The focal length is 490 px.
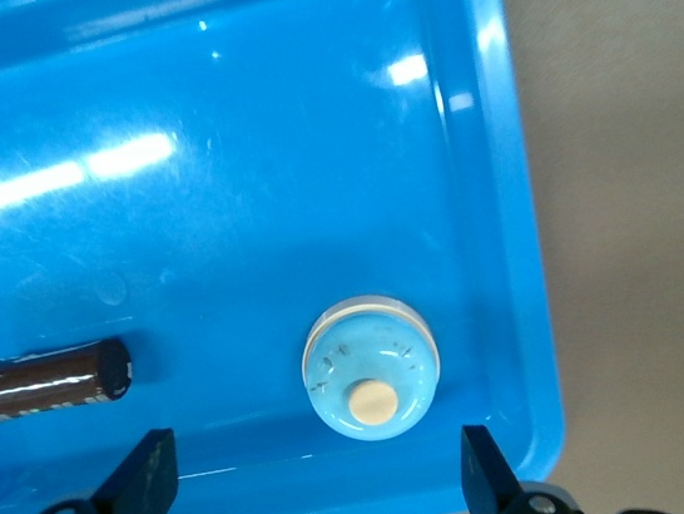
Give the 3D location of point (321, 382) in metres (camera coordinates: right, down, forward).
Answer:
(-0.009, 0.053, 0.205)

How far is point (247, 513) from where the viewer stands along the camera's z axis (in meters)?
0.23

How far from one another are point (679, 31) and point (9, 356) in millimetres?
347

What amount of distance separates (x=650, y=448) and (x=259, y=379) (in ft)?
0.66

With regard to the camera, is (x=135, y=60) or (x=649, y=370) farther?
(x=649, y=370)

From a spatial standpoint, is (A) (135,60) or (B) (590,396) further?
(B) (590,396)

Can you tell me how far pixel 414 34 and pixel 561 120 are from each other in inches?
2.96

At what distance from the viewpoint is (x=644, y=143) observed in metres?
0.21

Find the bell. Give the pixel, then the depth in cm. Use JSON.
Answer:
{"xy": [371, 369], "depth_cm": 19.9}

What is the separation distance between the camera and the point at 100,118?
21.8 cm

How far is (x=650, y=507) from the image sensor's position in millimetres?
254

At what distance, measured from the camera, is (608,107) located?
210mm

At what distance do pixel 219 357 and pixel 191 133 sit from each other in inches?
4.26

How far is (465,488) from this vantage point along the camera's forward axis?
142 mm

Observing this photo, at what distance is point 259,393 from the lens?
0.804 feet

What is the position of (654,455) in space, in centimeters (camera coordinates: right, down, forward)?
(16.0, 10.2, 24.3)

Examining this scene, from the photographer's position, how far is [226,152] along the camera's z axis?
0.22 meters

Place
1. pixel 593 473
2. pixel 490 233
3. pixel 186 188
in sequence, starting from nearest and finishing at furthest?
pixel 490 233
pixel 186 188
pixel 593 473
